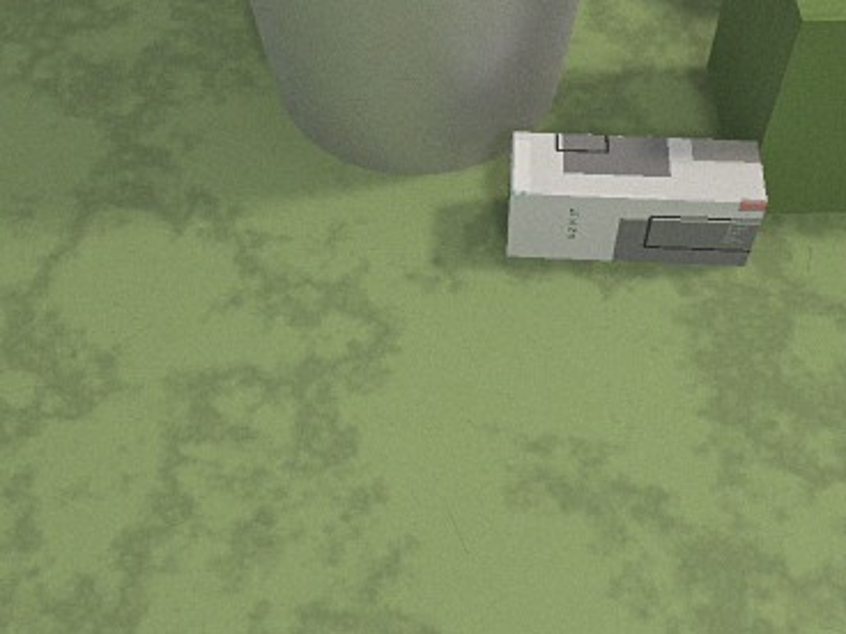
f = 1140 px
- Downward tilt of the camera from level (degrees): 57
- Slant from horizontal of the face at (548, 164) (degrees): 0
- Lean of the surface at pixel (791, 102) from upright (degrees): 0
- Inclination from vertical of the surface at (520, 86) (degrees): 5
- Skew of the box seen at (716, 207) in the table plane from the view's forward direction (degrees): 85
